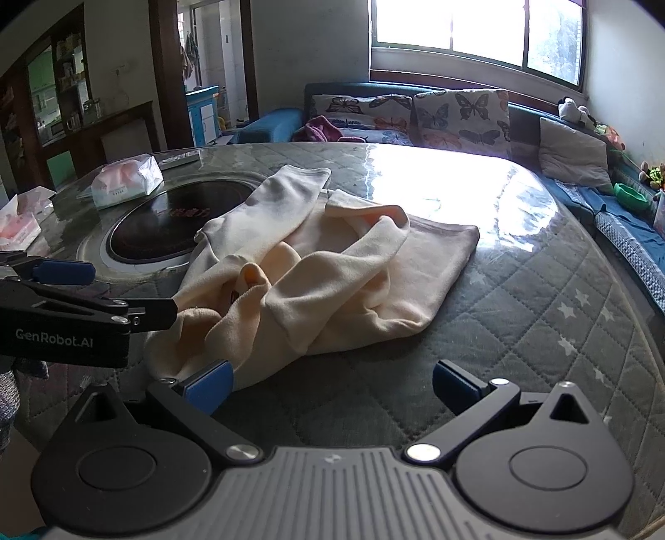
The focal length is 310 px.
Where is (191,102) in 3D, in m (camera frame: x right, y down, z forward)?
(-1.391, -1.817, 2.357)

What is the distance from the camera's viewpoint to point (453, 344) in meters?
0.218

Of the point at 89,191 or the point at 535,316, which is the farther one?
the point at 89,191

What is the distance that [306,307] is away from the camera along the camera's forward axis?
168 millimetres

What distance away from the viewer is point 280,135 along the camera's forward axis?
4.334 ft

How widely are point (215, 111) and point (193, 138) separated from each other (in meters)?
0.934

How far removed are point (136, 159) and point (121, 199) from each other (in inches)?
3.19

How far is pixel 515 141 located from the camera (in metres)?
1.578

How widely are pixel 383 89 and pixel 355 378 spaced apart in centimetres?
191.6

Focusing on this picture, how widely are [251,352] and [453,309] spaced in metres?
0.168

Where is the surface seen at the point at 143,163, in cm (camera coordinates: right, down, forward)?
(-32.8, -21.6, 42.1)

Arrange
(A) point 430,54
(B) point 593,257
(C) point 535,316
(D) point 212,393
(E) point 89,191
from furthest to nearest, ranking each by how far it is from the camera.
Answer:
(A) point 430,54 → (E) point 89,191 → (B) point 593,257 → (C) point 535,316 → (D) point 212,393

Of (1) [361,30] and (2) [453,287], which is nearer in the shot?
(2) [453,287]

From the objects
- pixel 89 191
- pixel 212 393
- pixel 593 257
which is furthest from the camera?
pixel 89 191

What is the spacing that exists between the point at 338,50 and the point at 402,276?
1.978 metres

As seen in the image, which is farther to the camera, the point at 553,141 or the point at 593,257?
the point at 553,141

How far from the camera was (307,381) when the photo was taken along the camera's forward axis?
7.79 inches

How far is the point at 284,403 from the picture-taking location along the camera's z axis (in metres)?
0.185

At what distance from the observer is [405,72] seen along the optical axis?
68.80 inches

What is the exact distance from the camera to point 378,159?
20.98 inches

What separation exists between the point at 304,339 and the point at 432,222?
235 mm

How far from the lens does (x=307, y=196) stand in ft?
1.141

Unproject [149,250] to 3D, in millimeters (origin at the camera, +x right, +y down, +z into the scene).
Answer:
(-234, -48, 335)
